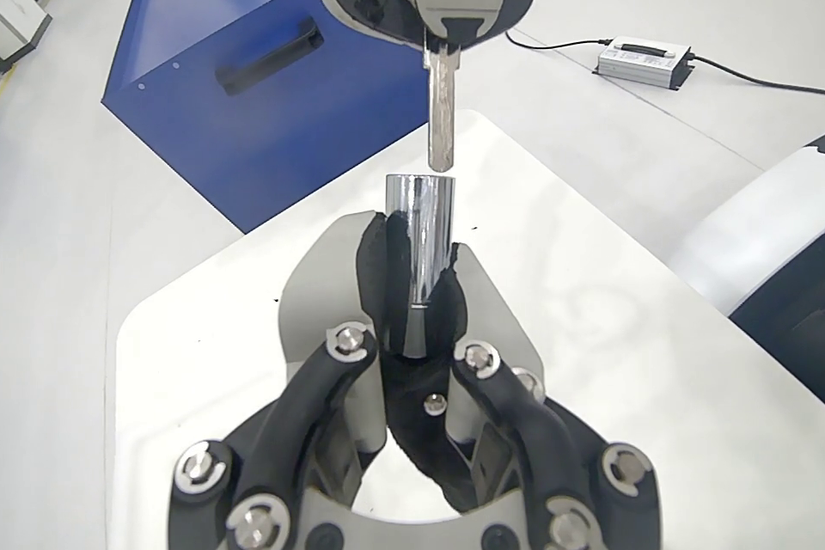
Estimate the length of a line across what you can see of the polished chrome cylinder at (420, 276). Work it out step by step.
Real size: about 4.8 cm
Endpoints: (420, 175), (420, 357)
Size in the image = 357 - 175 = 182 px
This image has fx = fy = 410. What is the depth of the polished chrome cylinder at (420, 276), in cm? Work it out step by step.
Depth = focal length * real size / size in the image = 410 * 4.8 / 182 = 10.8 cm
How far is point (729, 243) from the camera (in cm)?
63.7
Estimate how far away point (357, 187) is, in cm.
56.9
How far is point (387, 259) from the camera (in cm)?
11.2
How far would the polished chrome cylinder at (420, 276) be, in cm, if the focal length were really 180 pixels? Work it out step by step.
Depth = focal length * real size / size in the image = 180 * 4.8 / 182 = 4.7 cm
